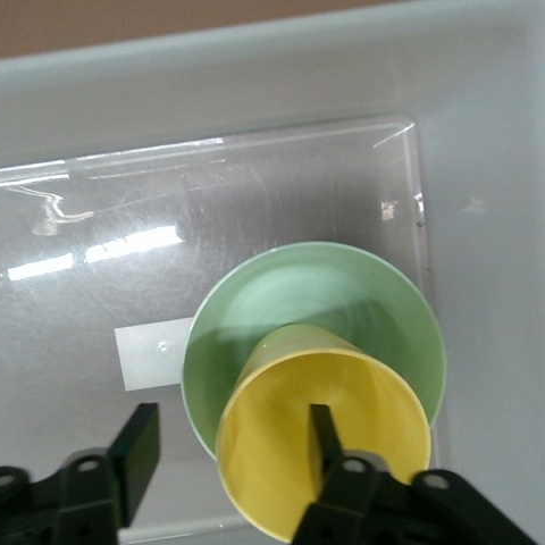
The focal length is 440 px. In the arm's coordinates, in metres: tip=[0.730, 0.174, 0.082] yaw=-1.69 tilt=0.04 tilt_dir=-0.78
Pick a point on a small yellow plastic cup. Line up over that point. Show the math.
Small yellow plastic cup: pixel (277, 437)
Spot straight below the gripper: (233, 435)
Offset right in the image ≈ 0.019 m
Offset up in the image ≈ -0.019 m
Image right, in the arm's axes = (cos(yaw), sin(yaw)) = (cos(-1.69), sin(-1.69)) = (-0.119, -0.993)
Image up, in the arm's axes = (-sin(yaw), cos(yaw)) = (0.993, -0.119)
Move = offset right * image right + offset up * image up = 0.019 * (-0.119, -0.993) + (-0.019) * (0.993, -0.119) = (-0.021, -0.017) m
Goal = tip + move = (0.730, 0.174) + (-0.021, -0.017) = (0.709, 0.157) m
Length of the move = sqrt((-0.021)^2 + (-0.017)^2) = 0.027 m
Lined up before the move (within 0.02 m)? 0.027 >= 0.02, so no
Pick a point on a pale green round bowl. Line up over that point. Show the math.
Pale green round bowl: pixel (348, 298)
Spot straight below the gripper: (233, 435)
Offset right in the image ≈ 0.061 m
Offset up in the image ≈ 0.046 m
Image right, in the arm's axes = (cos(yaw), sin(yaw)) = (cos(-1.69), sin(-1.69)) = (-0.119, -0.993)
Image up, in the arm's axes = (-sin(yaw), cos(yaw)) = (0.993, -0.119)
Move = offset right * image right + offset up * image up = 0.061 * (-0.119, -0.993) + 0.046 * (0.993, -0.119) = (0.038, -0.066) m
Goal = tip + move = (0.730, 0.174) + (0.038, -0.066) = (0.768, 0.108) m
Length of the move = sqrt(0.038^2 + (-0.066)^2) = 0.076 m
Lined up before the move (within 0.02 m)? 0.076 >= 0.02, so no
